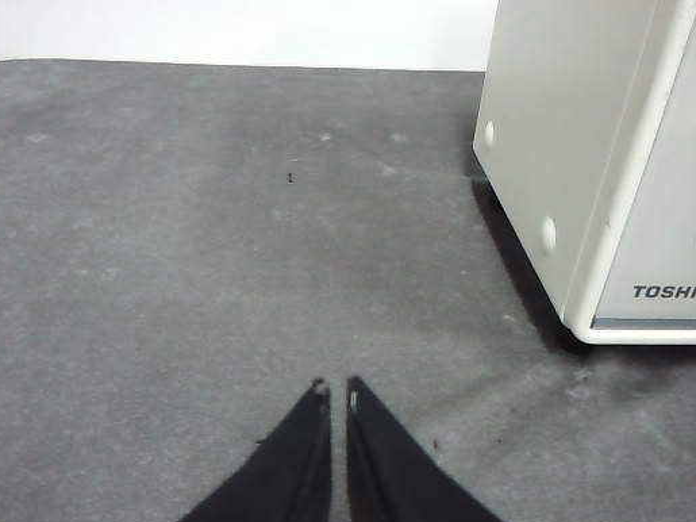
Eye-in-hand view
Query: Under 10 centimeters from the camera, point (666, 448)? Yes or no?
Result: no
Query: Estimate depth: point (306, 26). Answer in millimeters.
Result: 665 millimeters
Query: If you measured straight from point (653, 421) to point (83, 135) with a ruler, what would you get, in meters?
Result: 0.463 meters
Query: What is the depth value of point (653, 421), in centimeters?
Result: 27.8 centimeters
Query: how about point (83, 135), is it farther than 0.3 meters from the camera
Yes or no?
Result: yes
